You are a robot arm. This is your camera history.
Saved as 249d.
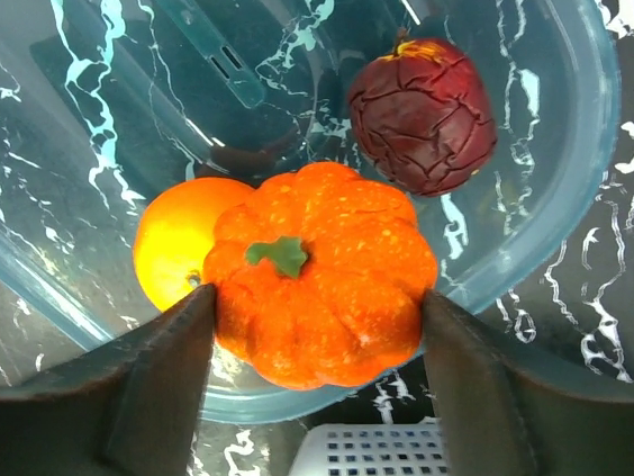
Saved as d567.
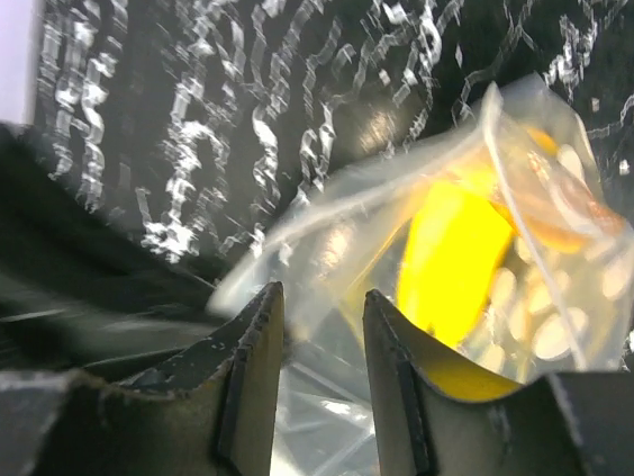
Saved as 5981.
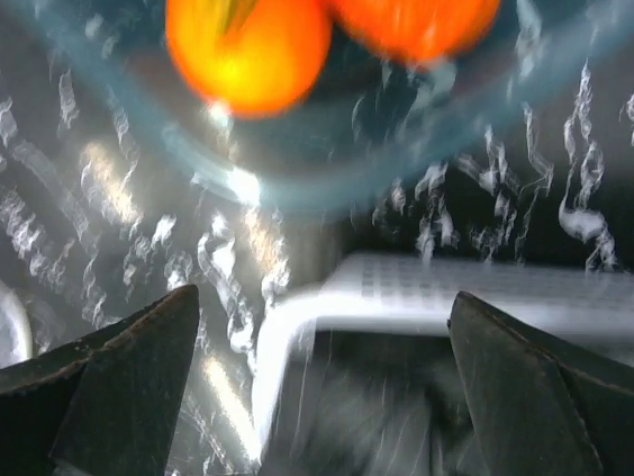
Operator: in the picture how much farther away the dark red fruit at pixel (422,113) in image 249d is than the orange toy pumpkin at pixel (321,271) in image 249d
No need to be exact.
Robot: The front-to-back separation from the orange toy pumpkin at pixel (321,271) in image 249d back to the dark red fruit at pixel (422,113) in image 249d is 4 cm.
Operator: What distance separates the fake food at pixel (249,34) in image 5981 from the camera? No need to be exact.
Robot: The camera sees the fake food at pixel (249,34) in image 5981 at a depth of 18 cm.
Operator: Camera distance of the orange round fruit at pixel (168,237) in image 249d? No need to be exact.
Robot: In camera coordinates, the orange round fruit at pixel (168,237) in image 249d has a depth of 20 cm.
